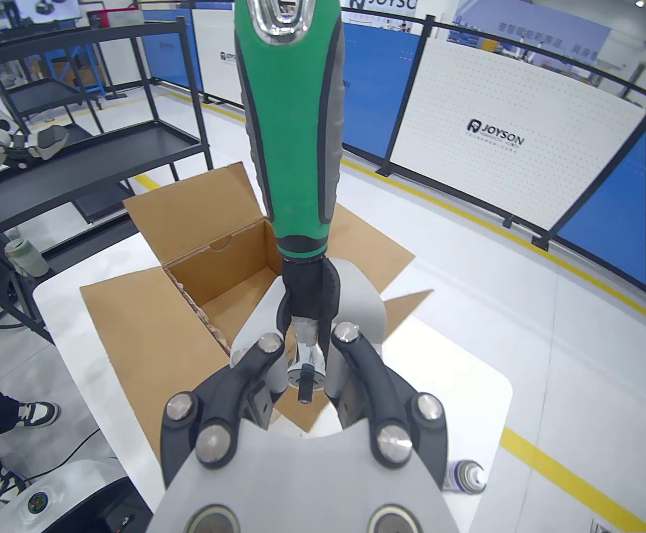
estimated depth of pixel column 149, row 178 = 204 cm
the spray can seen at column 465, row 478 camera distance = 32 cm
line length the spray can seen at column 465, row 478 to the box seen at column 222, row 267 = 55 cm
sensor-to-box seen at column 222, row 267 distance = 55 cm
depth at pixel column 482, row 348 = 124 cm
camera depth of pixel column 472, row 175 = 201 cm
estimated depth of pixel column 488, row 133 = 177 cm
